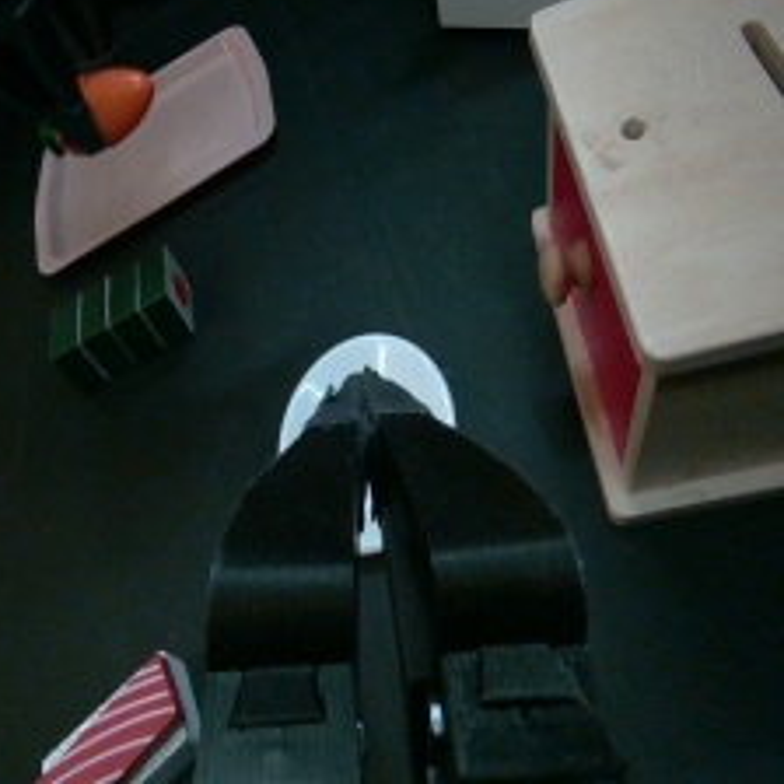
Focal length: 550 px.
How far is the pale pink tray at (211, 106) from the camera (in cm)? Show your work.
Actual size ≈ 20.8 cm
Edges: (35, 221), (264, 72)
Size in the image = √((264 - 35)² + (221 - 72)²) = 273 px
Depth = focal length × actual size / size in the image = 550 × 20.8 / 273 = 41.9 cm
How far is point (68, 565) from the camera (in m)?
0.306
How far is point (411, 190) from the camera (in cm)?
35.3
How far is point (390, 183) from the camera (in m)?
0.362
